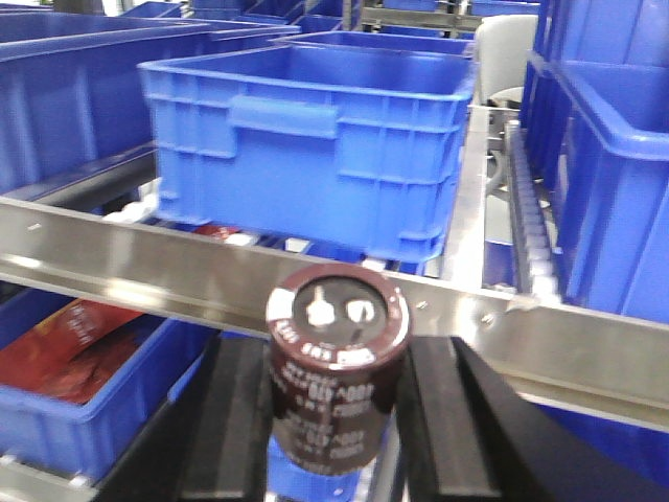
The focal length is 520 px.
What's the real length of the dark maroon cylindrical capacitor @ (x=338, y=316), longest dimension? Measure in cm. Spell it out.
Five centimetres
Quick one: is the dark maroon cylindrical capacitor @ (x=338, y=316) under 5 centimetres wide?
Yep
Say which is nearer to the lens: the blue bin @ (x=328, y=154) or the large ribbed crate @ (x=612, y=230).
The large ribbed crate
